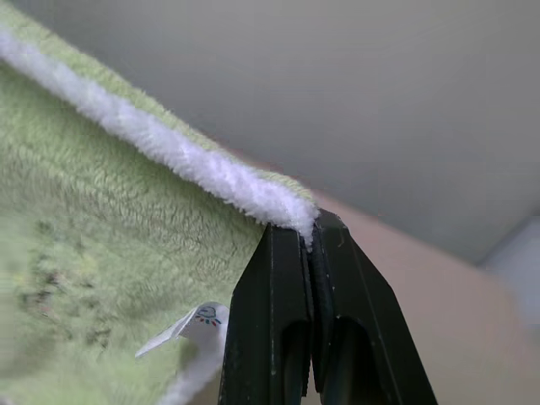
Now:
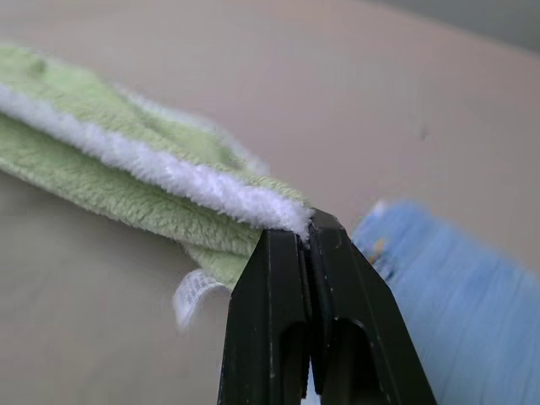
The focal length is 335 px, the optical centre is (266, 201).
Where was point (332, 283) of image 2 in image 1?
on the gripper
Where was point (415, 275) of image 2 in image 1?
out of view
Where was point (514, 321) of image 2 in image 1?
out of view
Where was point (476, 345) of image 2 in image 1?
out of view
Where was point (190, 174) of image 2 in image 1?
moved
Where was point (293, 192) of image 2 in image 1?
moved
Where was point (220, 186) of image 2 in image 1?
moved
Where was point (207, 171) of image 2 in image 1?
moved
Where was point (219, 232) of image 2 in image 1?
moved
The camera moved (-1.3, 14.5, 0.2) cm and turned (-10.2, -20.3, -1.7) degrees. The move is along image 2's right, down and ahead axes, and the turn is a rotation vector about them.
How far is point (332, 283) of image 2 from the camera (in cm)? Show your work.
In image 1: it moves with the camera, so can't triangulate
Depth ~ 6.4 cm
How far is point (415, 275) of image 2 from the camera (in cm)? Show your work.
In image 1: out of view, so can't triangulate
Depth ~ 18.8 cm
